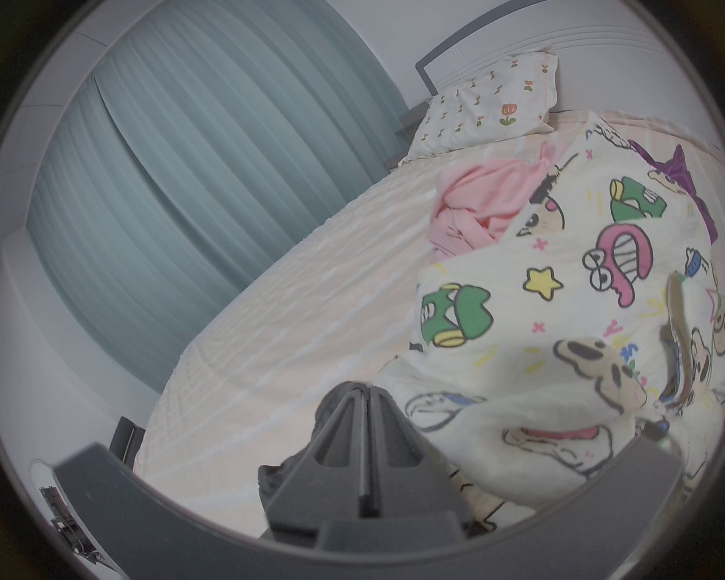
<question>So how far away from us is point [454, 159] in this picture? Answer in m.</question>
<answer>Close to 0.490 m.</answer>
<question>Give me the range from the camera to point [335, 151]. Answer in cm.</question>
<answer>I'd estimate 101.1 cm.</answer>
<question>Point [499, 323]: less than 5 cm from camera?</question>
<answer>No</answer>
